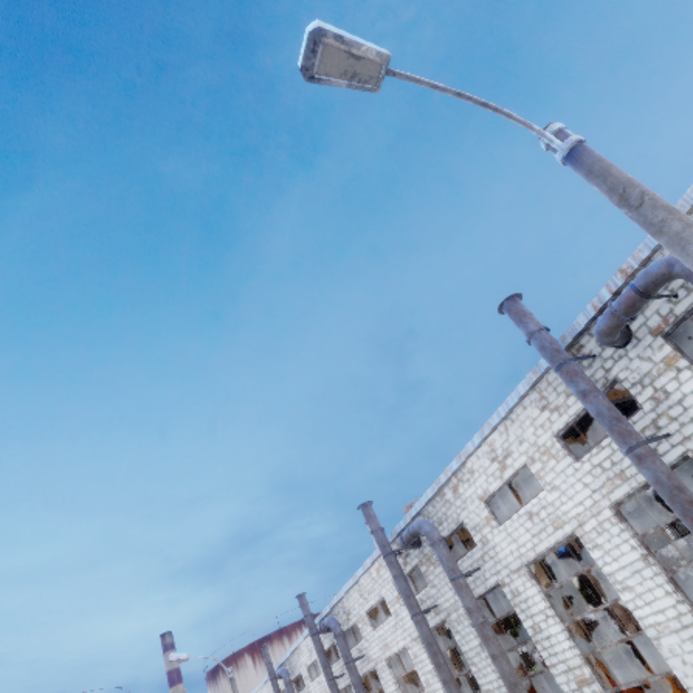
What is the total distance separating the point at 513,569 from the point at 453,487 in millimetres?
3746

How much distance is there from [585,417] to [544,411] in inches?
288

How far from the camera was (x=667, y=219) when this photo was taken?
14.6 feet

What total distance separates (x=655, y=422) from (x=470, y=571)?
31.4 ft

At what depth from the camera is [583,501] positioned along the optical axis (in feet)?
50.1

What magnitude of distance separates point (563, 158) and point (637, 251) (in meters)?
9.47

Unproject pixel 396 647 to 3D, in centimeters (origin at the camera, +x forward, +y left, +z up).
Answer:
(2524, -252, -1579)

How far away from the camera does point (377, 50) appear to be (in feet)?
16.6

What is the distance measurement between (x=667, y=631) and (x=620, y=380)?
6.83m

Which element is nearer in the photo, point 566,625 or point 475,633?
point 566,625

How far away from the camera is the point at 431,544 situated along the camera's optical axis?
1983 cm

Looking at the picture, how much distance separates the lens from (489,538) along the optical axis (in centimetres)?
1883

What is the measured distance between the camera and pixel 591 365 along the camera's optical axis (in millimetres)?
14737

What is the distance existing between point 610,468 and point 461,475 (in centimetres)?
640

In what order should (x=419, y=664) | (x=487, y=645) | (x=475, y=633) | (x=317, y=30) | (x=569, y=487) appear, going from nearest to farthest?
(x=317, y=30) → (x=569, y=487) → (x=487, y=645) → (x=475, y=633) → (x=419, y=664)

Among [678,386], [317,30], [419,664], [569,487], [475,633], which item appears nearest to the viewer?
[317,30]

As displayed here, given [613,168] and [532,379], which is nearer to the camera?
[613,168]

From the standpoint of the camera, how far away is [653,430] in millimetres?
13368

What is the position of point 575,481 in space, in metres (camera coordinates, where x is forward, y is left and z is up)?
(15.44, -7.01, -4.22)

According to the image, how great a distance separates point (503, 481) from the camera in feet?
59.0

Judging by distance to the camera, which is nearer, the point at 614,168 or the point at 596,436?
the point at 614,168

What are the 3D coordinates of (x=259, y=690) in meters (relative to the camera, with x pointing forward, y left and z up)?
(48.49, 8.97, -35.33)

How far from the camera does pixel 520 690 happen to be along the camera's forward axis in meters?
16.6
